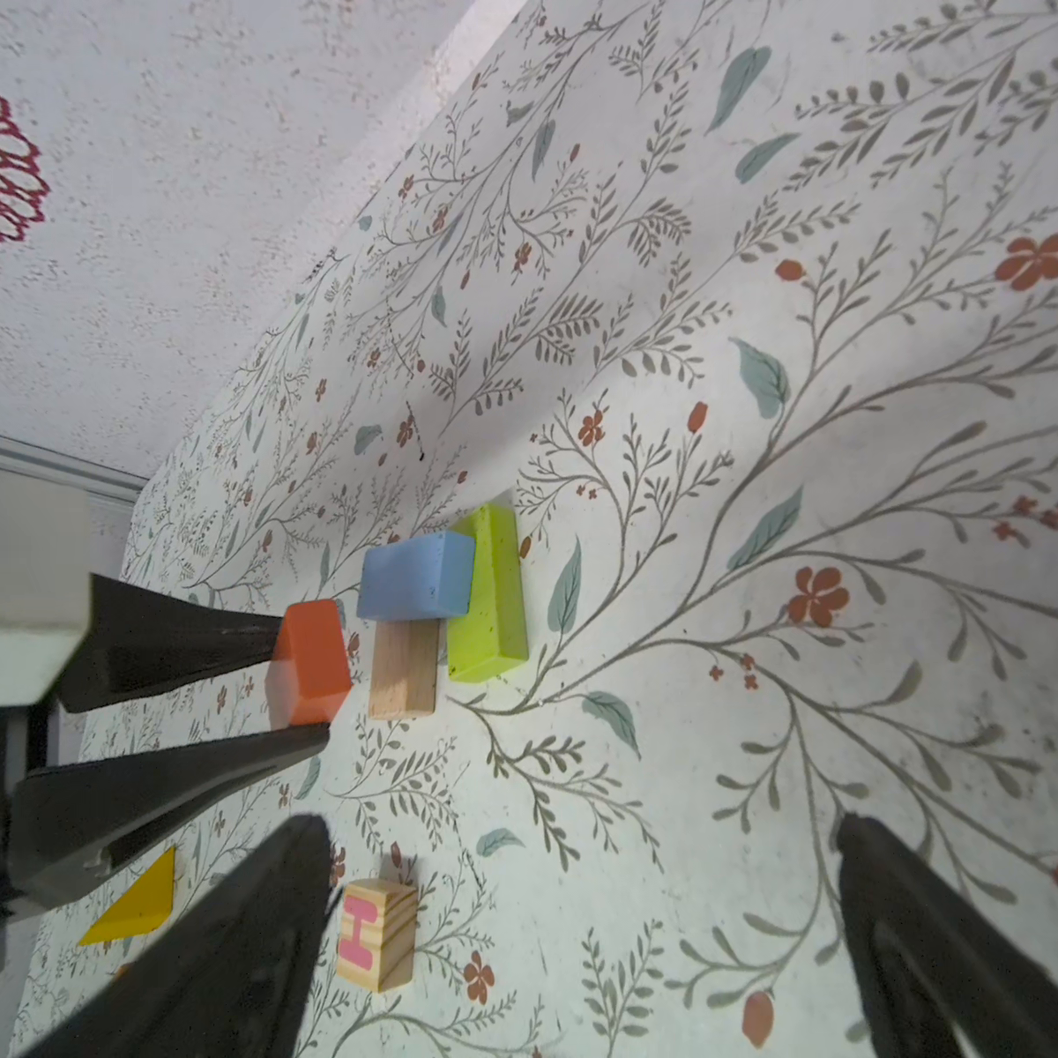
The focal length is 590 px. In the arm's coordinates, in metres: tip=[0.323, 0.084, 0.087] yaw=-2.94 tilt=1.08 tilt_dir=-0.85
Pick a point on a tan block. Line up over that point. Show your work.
Tan block: pixel (404, 673)
Going straight down, the gripper lands at: (787, 827)
Offset right in the picture ≈ -0.151 m
Offset up in the picture ≈ 0.051 m
Picture right, in the arm's axes = (cos(yaw), sin(yaw)) = (cos(-2.94), sin(-2.94)) = (-0.980, -0.200)
Picture up, in the arm's axes = (-sin(yaw), cos(yaw)) = (0.200, -0.980)
Move = offset right × picture right + offset up × picture up = -0.151 × (-0.980, -0.200) + 0.051 × (0.200, -0.980) = (0.158, -0.020) m
Target = tip + move = (0.323, 0.084) + (0.158, -0.020) = (0.481, 0.064) m
Distance to move = √(0.158² + (-0.020)²) = 0.159 m
Already lined up (within 0.02 m)? 0.159 ≥ 0.02, so no
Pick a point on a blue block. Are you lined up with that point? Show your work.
Blue block: pixel (417, 571)
Going straight down, the gripper lands at: (787, 827)
Offset right in the picture ≈ -0.121 m
Offset up in the picture ≈ 0.082 m
Picture right, in the arm's axes = (cos(yaw), sin(yaw)) = (cos(-2.94), sin(-2.94)) = (-0.980, -0.200)
Picture up, in the arm's axes = (-sin(yaw), cos(yaw)) = (0.200, -0.980)
Move = offset right × picture right + offset up × picture up = -0.121 × (-0.980, -0.200) + 0.082 × (0.200, -0.980) = (0.135, -0.056) m
Target = tip + move = (0.323, 0.084) + (0.135, -0.056) = (0.458, 0.028) m
Distance to move = √(0.135² + (-0.056)²) = 0.146 m
Lined up (within 0.02 m)? 0.146 ≥ 0.02, so no
